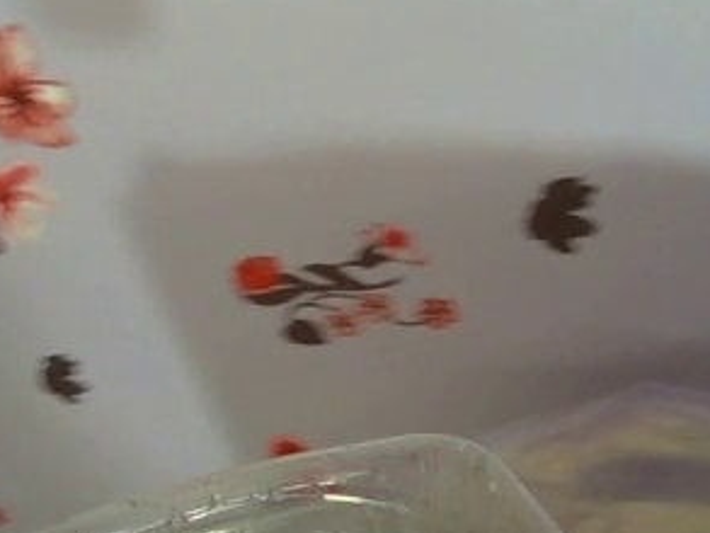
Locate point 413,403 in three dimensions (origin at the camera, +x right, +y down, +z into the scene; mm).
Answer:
(32, 77, 541)

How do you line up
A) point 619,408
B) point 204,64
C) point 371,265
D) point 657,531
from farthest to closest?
point 371,265 → point 204,64 → point 657,531 → point 619,408

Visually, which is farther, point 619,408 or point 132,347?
point 132,347

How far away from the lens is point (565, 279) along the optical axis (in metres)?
0.471

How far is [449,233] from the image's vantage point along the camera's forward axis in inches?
18.51

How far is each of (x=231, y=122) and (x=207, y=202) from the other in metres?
0.052

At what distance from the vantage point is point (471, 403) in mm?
531

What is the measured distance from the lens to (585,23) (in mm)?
395

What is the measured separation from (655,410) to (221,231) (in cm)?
23.9

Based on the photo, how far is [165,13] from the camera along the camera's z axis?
1.413 feet

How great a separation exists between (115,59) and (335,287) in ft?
0.536

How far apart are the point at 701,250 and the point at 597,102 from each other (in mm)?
90

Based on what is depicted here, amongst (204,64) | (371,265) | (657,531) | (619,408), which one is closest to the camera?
(619,408)

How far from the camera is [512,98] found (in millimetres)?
422

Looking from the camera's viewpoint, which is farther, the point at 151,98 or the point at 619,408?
the point at 151,98

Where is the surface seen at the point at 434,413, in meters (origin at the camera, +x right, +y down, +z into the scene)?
(0.044, 0.083, 0.541)

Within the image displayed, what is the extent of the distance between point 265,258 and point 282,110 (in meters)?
0.090

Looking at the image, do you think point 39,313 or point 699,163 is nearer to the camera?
point 699,163

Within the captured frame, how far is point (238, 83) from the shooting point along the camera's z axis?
0.445 metres

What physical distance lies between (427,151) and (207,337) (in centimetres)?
18.4

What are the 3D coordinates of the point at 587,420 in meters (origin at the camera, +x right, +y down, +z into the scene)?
(0.089, 0.059, 0.371)

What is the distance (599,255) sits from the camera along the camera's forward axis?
0.459m

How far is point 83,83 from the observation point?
462mm
